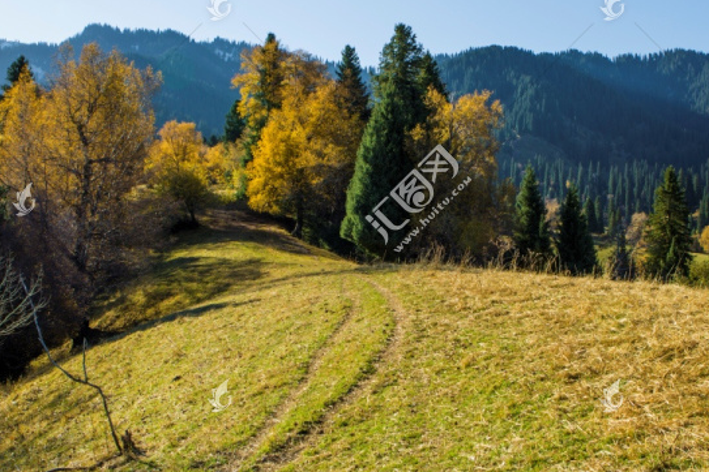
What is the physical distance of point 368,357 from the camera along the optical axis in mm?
12238

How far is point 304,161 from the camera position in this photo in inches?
1611

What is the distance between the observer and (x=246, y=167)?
165 ft

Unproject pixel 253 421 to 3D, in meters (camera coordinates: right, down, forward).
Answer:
(-1.87, 3.58, 10.89)

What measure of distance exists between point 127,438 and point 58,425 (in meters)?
5.83

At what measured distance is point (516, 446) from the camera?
7.16m

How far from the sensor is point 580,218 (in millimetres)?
54940

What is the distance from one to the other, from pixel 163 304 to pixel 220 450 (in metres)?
20.0

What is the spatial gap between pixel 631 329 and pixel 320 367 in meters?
6.99

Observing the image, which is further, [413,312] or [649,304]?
[413,312]

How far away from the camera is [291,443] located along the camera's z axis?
31.3 ft

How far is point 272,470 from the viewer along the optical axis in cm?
896

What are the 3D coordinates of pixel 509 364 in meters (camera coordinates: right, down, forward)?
(2.91, 2.36, 9.67)

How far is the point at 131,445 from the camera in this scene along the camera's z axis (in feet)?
37.8

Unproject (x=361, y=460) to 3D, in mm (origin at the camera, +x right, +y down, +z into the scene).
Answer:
(152, 3345, 8221)

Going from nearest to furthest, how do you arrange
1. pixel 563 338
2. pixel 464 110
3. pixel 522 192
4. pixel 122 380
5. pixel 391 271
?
pixel 563 338, pixel 122 380, pixel 391 271, pixel 464 110, pixel 522 192

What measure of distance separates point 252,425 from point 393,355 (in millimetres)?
3279

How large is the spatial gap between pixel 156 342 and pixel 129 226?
30.8 ft

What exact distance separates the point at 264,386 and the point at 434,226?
22.9 m

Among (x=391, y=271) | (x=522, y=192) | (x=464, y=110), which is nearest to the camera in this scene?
(x=391, y=271)

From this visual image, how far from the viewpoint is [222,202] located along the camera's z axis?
5701 cm

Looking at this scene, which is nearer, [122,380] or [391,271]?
[122,380]

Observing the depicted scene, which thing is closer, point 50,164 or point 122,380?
point 122,380
